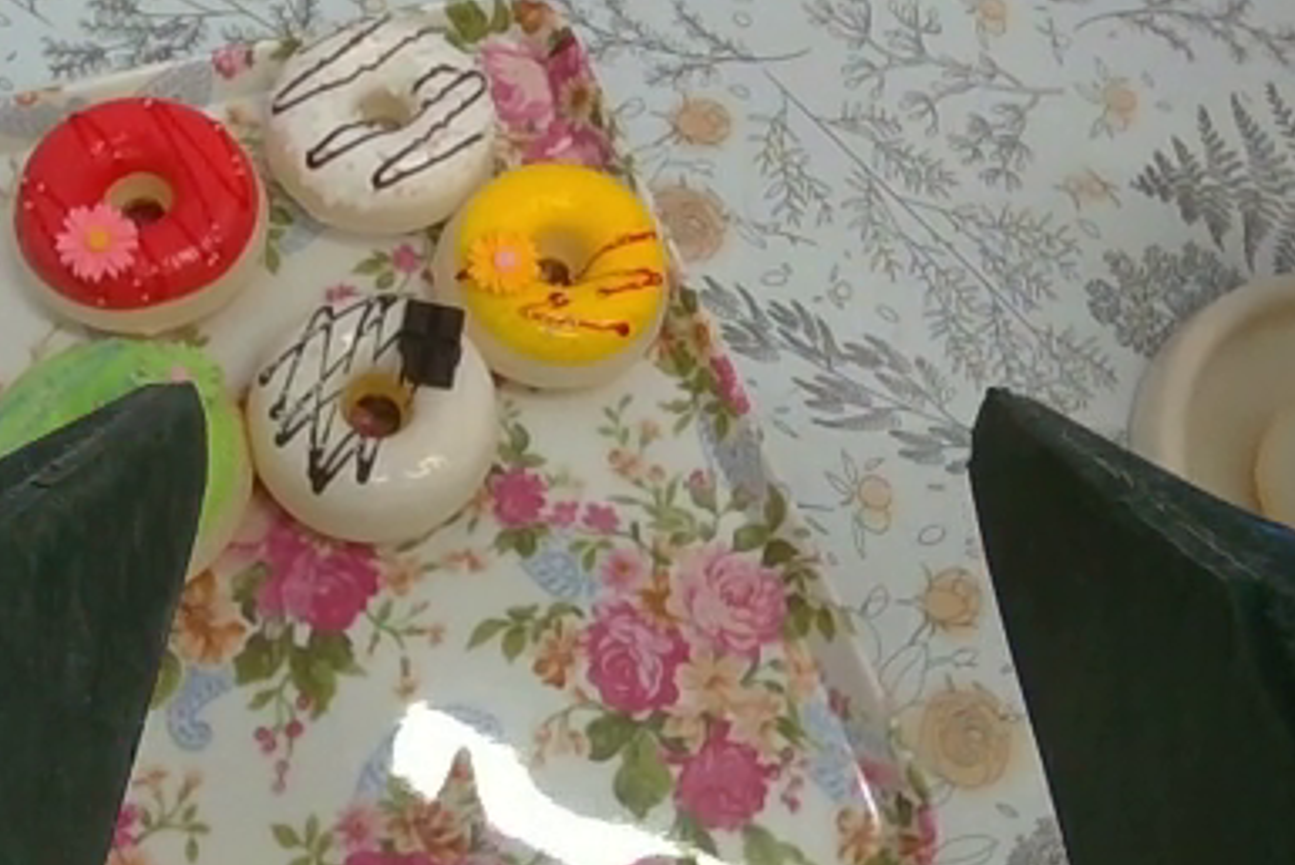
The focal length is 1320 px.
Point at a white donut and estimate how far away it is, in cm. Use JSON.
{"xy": [378, 119], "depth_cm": 38.7}
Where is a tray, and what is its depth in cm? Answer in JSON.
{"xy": [566, 738], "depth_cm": 35.1}
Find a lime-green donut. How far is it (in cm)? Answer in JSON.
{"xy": [72, 378], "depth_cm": 33.3}
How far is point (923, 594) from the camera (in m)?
0.39
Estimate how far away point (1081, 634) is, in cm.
11.8
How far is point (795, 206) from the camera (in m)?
0.44
